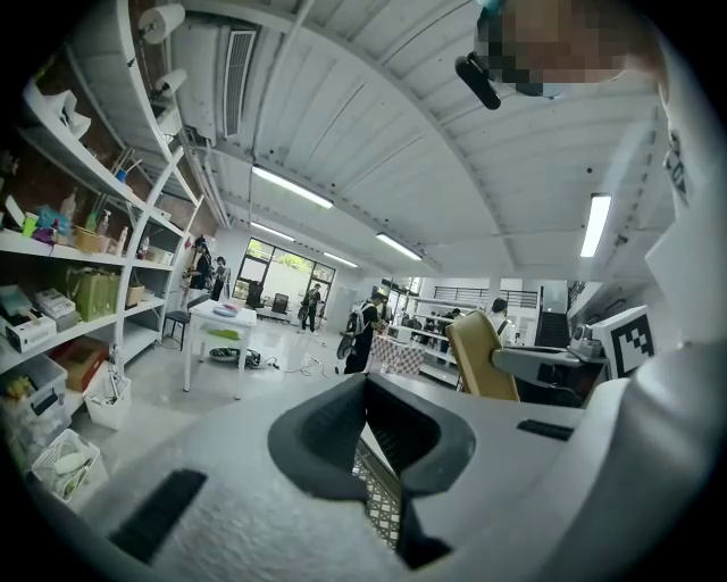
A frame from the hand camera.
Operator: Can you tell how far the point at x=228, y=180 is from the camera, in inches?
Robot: Approximately 104.9 in.
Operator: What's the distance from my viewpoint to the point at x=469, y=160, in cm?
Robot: About 143.6 cm.
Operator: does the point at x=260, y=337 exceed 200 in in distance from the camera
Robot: Nope.
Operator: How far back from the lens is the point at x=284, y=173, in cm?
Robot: Its depth is about 225.4 cm.
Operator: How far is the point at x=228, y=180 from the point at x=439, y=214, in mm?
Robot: My estimate is 4211 mm.
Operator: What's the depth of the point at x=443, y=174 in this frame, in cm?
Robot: Estimated at 177.8 cm.
